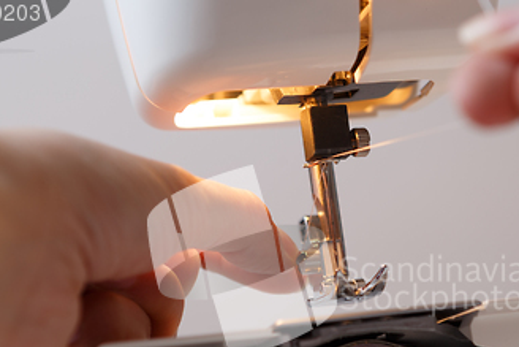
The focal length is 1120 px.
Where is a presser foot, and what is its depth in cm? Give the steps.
Position in the image: (339, 282)
Edges: (303, 274), (383, 289)
Size in pixels = sqrt((383 - 303)^2 + (289 - 274)^2) = 81 px
Physical size ≈ 2.2 cm
Distance from the camera = focal length * physical size / size in pixels = 1120 * 2.2 / 81 = 30.4 cm
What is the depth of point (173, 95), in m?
0.281
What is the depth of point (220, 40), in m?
0.262
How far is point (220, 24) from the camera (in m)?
0.262
